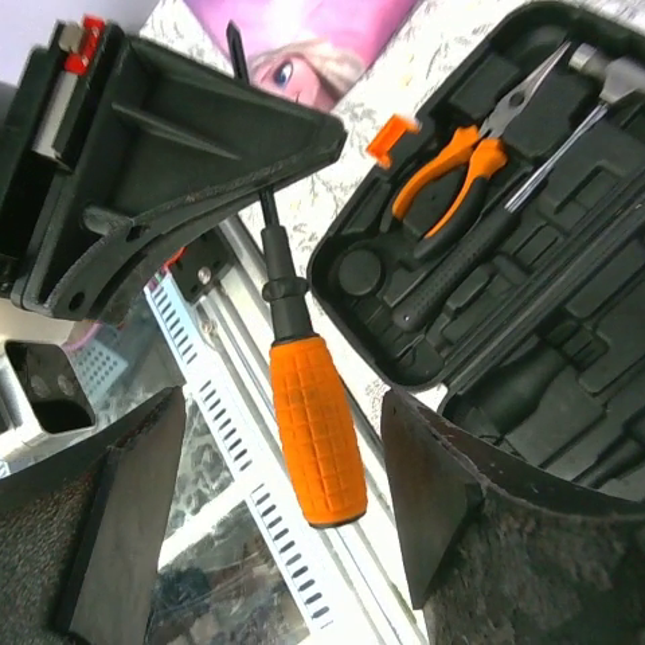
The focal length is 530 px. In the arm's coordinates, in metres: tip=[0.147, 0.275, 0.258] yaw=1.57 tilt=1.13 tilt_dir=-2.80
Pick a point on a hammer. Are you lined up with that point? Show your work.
Hammer: pixel (624, 79)
Where the gripper would land, going straight down: (338, 396)
Offset right in the picture ≈ 0.086 m
Offset up in the picture ≈ 0.186 m
Picture right, in the arm's axes = (cos(yaw), sin(yaw)) = (cos(1.57), sin(1.57)) = (0.001, 1.000)
Picture up, in the arm's axes = (-sin(yaw), cos(yaw)) = (-1.000, 0.001)
Move = offset right × picture right + offset up × picture up = 0.086 × (0.001, 1.000) + 0.186 × (-1.000, 0.001) = (-0.186, 0.086) m
Goal = tip + move = (0.147, 0.275) + (-0.186, 0.086) = (-0.039, 0.361) m
Distance to move = √((-0.186)² + 0.086²) = 0.205 m
Lined up (within 0.02 m)? 0.205 ≥ 0.02, so no
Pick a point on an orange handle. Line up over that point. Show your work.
Orange handle: pixel (313, 413)
Where the gripper would land, going straight down: (338, 396)
Offset right in the picture ≈ -0.007 m
Offset up in the picture ≈ -0.005 m
Picture right, in the arm's axes = (cos(yaw), sin(yaw)) = (cos(1.57), sin(1.57)) = (0.001, 1.000)
Picture up, in the arm's axes = (-sin(yaw), cos(yaw)) = (-1.000, 0.001)
Move = offset right × picture right + offset up × picture up = -0.007 × (0.001, 1.000) + (-0.005) × (-1.000, 0.001) = (0.005, -0.007) m
Goal = tip + move = (0.147, 0.275) + (0.005, -0.007) = (0.152, 0.268) m
Distance to move = √(0.005² + (-0.007)²) = 0.009 m
Already lined up (within 0.02 m)? 0.009 < 0.02, so yes
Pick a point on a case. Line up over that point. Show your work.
Case: pixel (567, 346)
Where the gripper would land, going straight down: (338, 396)
Offset right in the picture ≈ 0.042 m
Offset up in the picture ≈ 0.033 m
Picture right, in the arm's axes = (cos(yaw), sin(yaw)) = (cos(1.57), sin(1.57)) = (0.001, 1.000)
Picture up, in the arm's axes = (-sin(yaw), cos(yaw)) = (-1.000, 0.001)
Move = offset right × picture right + offset up × picture up = 0.042 × (0.001, 1.000) + 0.033 × (-1.000, 0.001) = (-0.033, 0.042) m
Goal = tip + move = (0.147, 0.275) + (-0.033, 0.042) = (0.114, 0.317) m
Distance to move = √((-0.033)² + 0.042²) = 0.053 m
Already lined up (within 0.02 m)? 0.053 ≥ 0.02, so no
